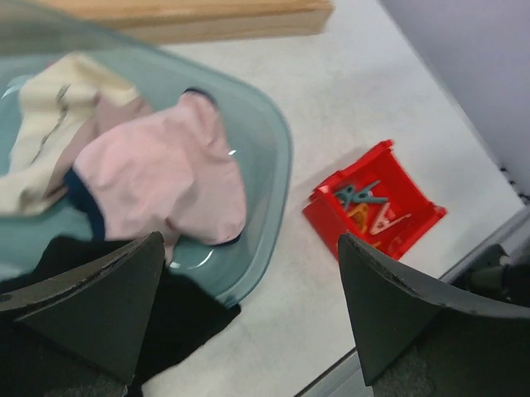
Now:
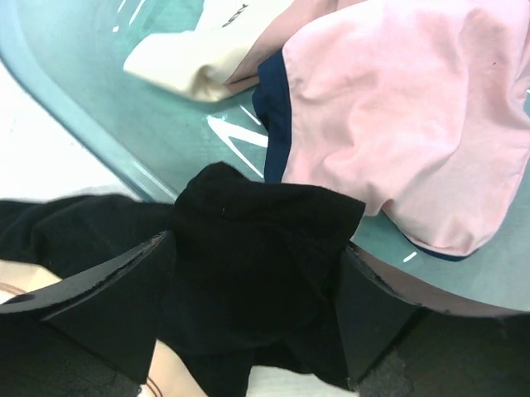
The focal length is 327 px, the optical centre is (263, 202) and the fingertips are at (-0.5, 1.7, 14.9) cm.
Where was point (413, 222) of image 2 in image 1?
[194, 229]
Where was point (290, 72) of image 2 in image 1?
[84, 175]
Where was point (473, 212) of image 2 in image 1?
[230, 213]
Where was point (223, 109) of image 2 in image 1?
[50, 217]
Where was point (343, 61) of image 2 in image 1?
[113, 160]
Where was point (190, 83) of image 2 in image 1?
[16, 204]
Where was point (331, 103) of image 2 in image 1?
[117, 184]
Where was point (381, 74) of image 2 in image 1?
[136, 159]
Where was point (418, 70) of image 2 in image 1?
[154, 152]
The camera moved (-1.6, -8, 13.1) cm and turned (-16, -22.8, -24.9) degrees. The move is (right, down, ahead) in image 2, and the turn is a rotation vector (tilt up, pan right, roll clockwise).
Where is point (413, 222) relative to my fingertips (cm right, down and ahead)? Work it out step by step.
Match in image 1: (194, 229)
Lens distortion: small
Without the rotation = (194, 229) rotated by (16, 22.8, 24.9) degrees = (338, 135)
Parallax in y = 135 − 222 = -87 px
Pixels from centre = 135 − 202 = -67 px
Depth = (focal length × move down − pixels from centre × move ahead) / parallax = (327 × (-8) − (-67) × 13.1) / (-87) = (-2616 − (-877.7)) / (-87) = -1738.3 / (-87) = 20.0 cm
Right of the camera = (x − centre x) × depth / focal length = (413 − 263) × 20.0 / 327 = 9.2 cm
Down from the camera = (y − centre y) × depth / focal length = (222 − 202) × 20.0 / 327 = 1.2 cm
From the fingertips = (right, down, depth) − fingertips = (9.2, 1.2, 20.0) − (-0.5, 1.7, 14.9) = (9.7, -0.5, 5.1) cm
Would the fingertips close on that exact spot? no
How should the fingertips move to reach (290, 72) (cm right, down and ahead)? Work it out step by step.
Match in image 1: (84, 175)
Lens distortion: small
Without the rotation = (84, 175) rotated by (16, 22.8, 24.9) degrees = (264, 43)
Parallax in y = 43 − 72 = -29 px
Pixels from centre = 43 − 202 = -159 px
Depth = (focal length × move down − pixels from centre × move ahead) / parallax = (327 × (-8) − (-159) × 13.1) / (-29) = (-2616 − (-2082.9)) / (-29) = -533.1 / (-29) = 18.4 cm
Right of the camera = (x − centre x) × depth / focal length = (290 − 263) × 18.4 / 327 = 1.5 cm
Down from the camera = (y − centre y) × depth / focal length = (72 − 202) × 18.4 / 327 = -7.3 cm
From the fingertips = (right, down, depth) − fingertips = (1.5, -7.3, 18.4) − (-0.5, 1.7, 14.9) = (2.0, -9.0, 3.5) cm
Would the fingertips close on that exact spot? no
